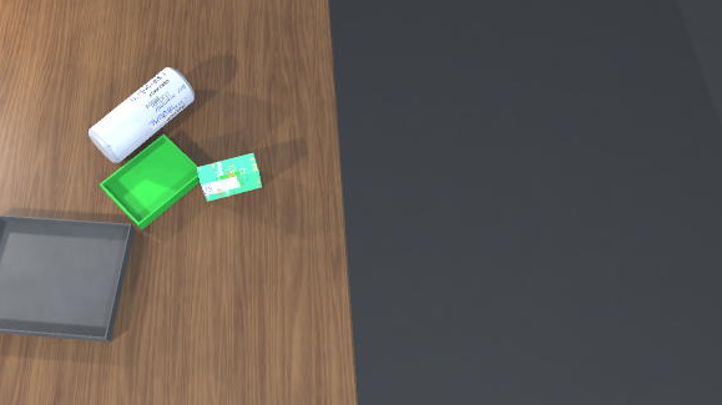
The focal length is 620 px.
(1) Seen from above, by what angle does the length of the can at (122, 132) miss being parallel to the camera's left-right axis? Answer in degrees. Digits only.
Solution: 49
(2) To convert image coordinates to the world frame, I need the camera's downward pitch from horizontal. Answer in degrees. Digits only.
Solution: 64
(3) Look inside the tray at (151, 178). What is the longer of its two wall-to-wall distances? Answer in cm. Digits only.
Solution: 9.7
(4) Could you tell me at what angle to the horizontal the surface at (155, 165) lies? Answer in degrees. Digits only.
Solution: 0
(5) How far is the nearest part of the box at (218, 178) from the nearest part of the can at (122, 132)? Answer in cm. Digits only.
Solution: 9.0
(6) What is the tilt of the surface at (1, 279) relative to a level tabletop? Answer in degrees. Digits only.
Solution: 0
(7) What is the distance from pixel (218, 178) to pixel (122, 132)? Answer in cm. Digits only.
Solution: 13.5
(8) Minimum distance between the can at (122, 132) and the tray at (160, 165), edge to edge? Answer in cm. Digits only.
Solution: 0.7
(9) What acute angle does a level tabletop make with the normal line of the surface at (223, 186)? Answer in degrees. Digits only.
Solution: 1
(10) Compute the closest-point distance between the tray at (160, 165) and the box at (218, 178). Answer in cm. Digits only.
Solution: 0.6
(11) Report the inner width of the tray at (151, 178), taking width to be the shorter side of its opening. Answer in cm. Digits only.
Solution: 7.3
